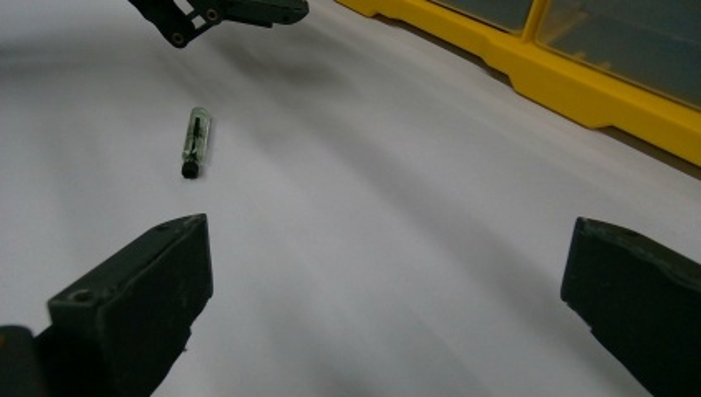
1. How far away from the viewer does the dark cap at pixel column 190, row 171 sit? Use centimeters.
~18.8 centimeters
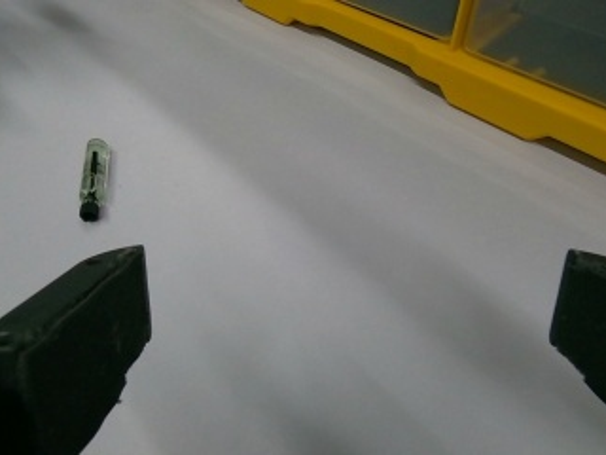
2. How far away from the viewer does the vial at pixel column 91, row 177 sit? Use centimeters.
~20.4 centimeters
